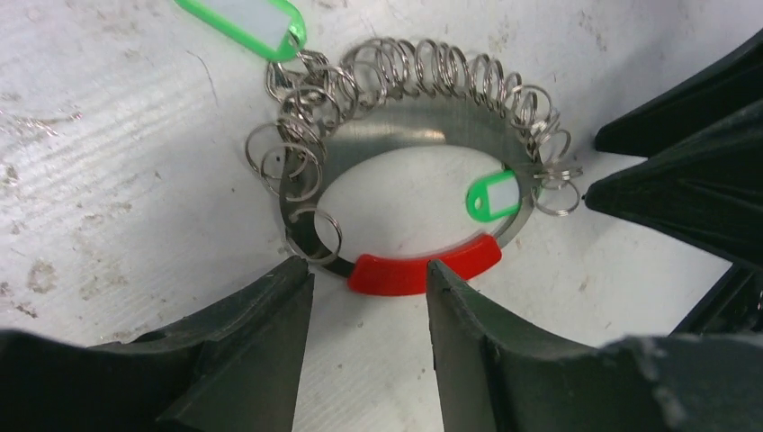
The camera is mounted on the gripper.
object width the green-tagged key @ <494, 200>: 0.023 m
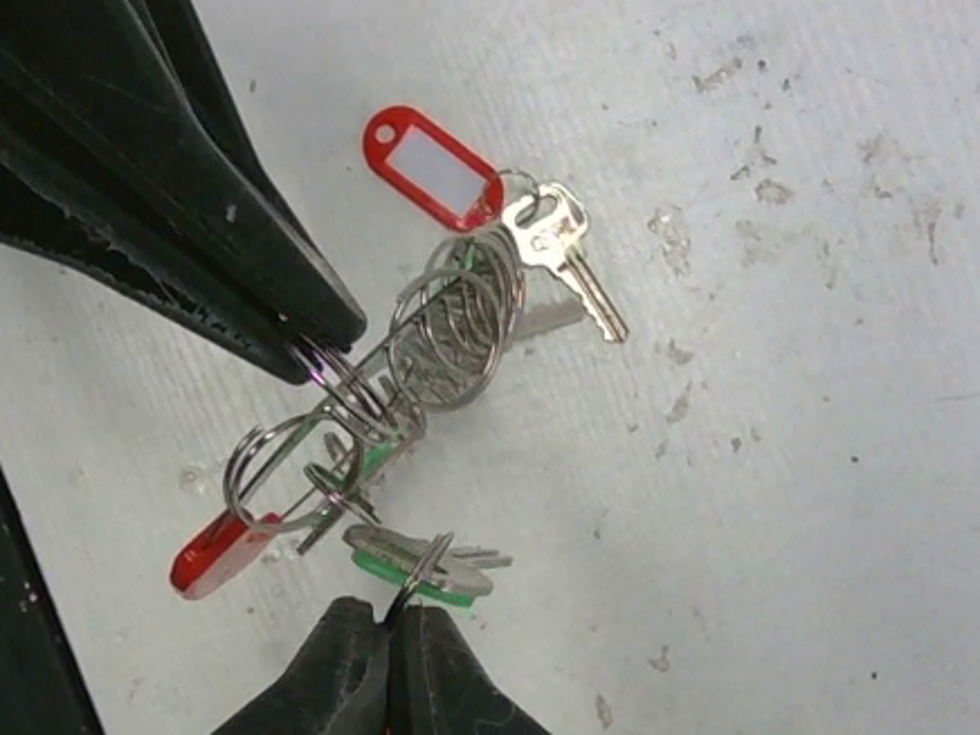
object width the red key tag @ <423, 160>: 0.023 m
